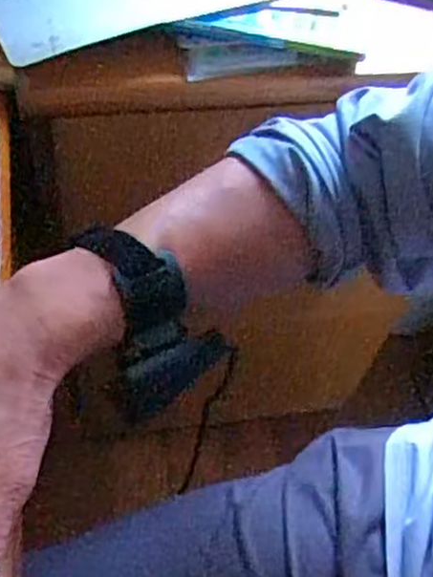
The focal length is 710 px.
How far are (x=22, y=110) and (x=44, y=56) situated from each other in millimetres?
53

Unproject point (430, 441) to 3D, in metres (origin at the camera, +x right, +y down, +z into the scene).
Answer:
(0.162, 0.116, 0.545)

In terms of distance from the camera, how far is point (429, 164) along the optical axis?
14.61 inches

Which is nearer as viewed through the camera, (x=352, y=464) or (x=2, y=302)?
(x=2, y=302)

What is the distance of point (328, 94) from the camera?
22.29 inches

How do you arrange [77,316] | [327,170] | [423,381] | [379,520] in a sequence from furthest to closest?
[423,381] > [379,520] > [327,170] > [77,316]

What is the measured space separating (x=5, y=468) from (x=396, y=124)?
26.3cm

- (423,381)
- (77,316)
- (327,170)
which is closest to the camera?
(77,316)

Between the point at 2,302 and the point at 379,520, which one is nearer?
the point at 2,302

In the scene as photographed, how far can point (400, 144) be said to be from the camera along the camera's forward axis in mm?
380

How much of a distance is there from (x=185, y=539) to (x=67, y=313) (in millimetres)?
266

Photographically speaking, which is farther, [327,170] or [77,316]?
[327,170]

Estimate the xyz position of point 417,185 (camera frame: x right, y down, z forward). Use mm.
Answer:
(107, -55, 380)

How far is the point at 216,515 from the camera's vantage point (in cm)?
54.9

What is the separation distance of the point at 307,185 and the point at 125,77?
208 millimetres

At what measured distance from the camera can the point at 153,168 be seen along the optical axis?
23.69 inches

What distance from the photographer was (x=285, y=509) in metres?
0.54

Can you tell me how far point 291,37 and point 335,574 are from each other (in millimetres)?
403

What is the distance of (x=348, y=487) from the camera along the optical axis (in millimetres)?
537

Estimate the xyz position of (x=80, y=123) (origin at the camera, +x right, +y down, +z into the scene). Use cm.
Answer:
(-10.8, -13.1, 55.7)

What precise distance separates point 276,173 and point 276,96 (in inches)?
7.60

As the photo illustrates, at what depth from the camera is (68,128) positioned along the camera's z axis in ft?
1.83

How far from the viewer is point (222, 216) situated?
39.2 cm
